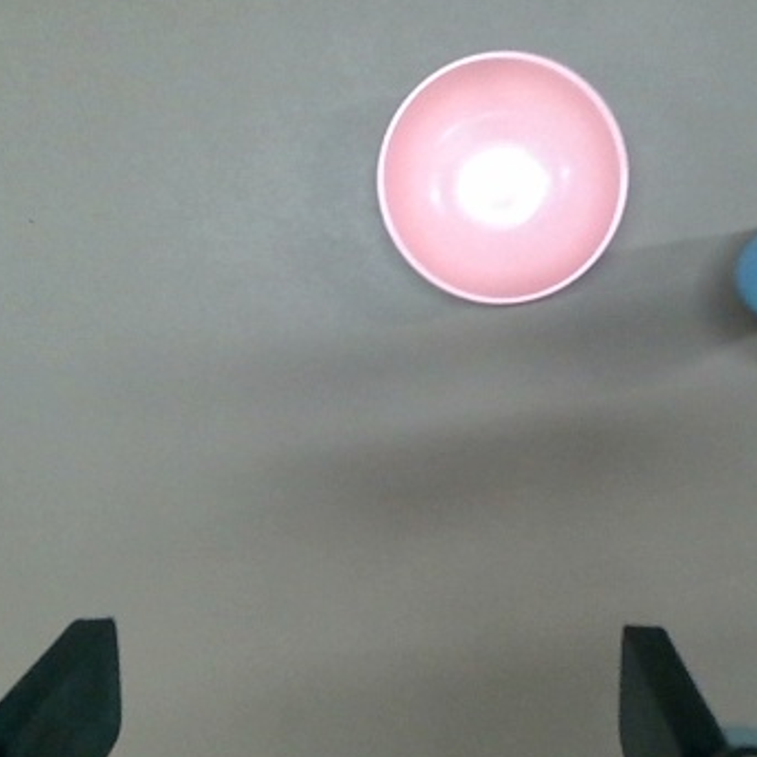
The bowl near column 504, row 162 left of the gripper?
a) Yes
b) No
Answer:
b) No
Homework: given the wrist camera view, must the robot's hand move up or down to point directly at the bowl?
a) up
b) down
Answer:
a) up
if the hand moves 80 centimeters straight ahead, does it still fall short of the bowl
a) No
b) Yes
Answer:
a) No
